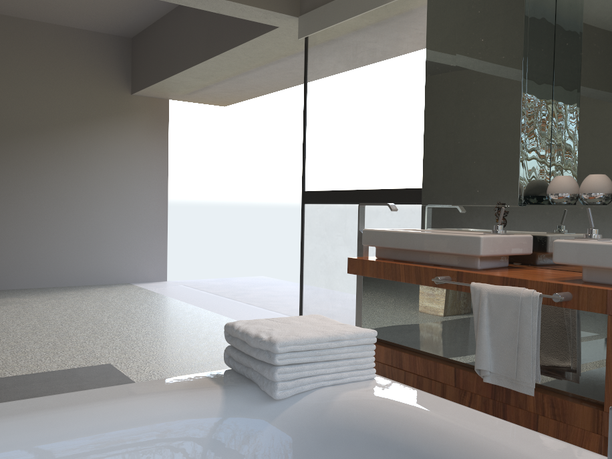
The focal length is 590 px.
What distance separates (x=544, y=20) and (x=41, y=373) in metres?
3.19

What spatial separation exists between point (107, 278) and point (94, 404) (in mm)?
6156

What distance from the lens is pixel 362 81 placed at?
21.1 ft

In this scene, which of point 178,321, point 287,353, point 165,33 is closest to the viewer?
point 287,353

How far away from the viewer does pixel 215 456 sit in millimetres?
1350

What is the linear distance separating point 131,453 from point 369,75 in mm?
5590

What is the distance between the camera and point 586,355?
204 cm

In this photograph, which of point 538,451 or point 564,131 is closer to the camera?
point 538,451

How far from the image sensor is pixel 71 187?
22.5 ft

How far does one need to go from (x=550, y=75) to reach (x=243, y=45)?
2845mm

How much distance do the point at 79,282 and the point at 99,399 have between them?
6.04 meters

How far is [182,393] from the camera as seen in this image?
140 cm

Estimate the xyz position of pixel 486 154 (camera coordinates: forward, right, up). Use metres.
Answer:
(2.87, 0.87, 0.36)

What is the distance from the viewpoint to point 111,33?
704 centimetres

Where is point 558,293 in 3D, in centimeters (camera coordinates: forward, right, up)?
(200, 85, -22)

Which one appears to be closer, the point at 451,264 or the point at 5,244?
the point at 451,264

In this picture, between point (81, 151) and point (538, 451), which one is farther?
point (81, 151)

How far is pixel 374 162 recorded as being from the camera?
242 inches

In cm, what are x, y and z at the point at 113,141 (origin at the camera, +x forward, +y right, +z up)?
(713, -233, 106)

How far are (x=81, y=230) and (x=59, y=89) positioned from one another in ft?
5.39

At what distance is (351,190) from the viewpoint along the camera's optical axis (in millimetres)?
3863

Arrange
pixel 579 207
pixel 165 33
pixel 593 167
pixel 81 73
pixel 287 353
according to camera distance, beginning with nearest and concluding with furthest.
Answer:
pixel 287 353, pixel 579 207, pixel 593 167, pixel 165 33, pixel 81 73

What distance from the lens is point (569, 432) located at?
6.69ft
